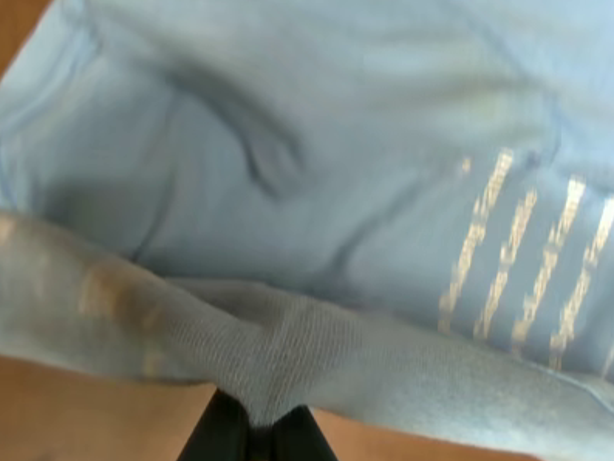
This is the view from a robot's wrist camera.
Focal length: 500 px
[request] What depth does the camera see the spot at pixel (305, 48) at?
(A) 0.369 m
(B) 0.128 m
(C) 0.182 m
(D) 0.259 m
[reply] C
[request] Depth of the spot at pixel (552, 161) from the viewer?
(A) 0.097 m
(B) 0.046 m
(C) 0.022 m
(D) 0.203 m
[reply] D
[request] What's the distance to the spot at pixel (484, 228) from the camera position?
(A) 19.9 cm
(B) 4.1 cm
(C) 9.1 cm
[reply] A
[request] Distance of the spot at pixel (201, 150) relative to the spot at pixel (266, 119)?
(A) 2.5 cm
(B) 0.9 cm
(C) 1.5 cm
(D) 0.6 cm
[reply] A
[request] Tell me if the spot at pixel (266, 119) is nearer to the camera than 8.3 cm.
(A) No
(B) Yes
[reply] A
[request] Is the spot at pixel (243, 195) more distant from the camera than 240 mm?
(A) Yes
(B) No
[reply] B
